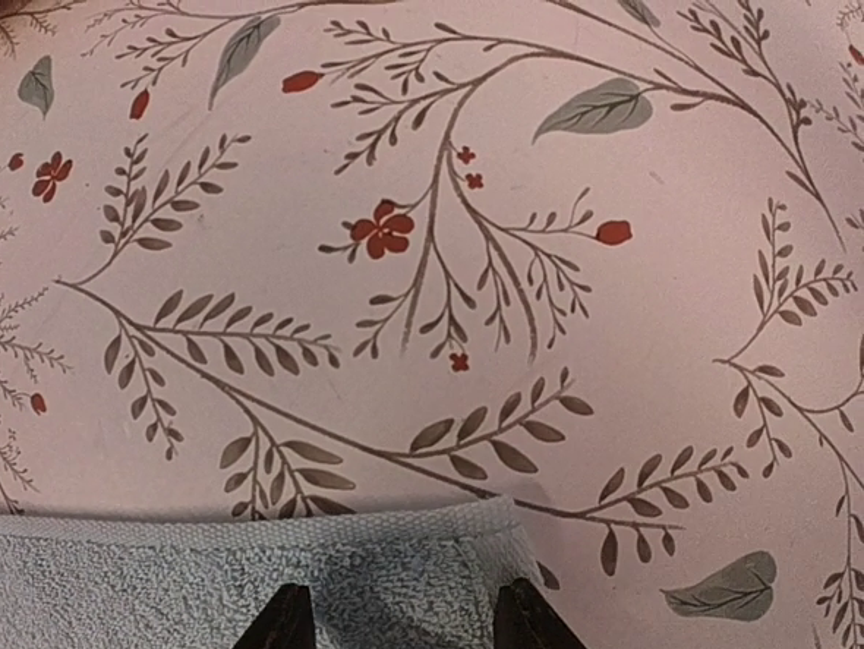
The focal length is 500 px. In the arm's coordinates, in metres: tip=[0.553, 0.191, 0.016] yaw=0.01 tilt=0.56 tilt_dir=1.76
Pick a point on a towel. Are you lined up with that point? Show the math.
Towel: at (49, 608)
Spot straight below the gripper: (407, 593)
Error right in the picture ≈ -0.108 m
Error up in the picture ≈ -0.021 m
Picture right, in the arm's axes = (cos(yaw), sin(yaw)) = (cos(0.01), sin(0.01)) = (1.000, 0.010)
Picture up, in the arm's axes = (-sin(yaw), cos(yaw)) = (-0.010, 1.000)
Move = error right · picture right + error up · picture up = -0.108 · (1.000, 0.010) + (-0.021) · (-0.010, 1.000) = (-0.108, -0.022) m
New position = tip + move = (0.553, 0.191) + (-0.108, -0.022) = (0.445, 0.169) m
Length of the move = √((-0.108)² + (-0.022)²) = 0.110 m
Lined up (within 0.02 m)? 0.110 ≥ 0.02, so no
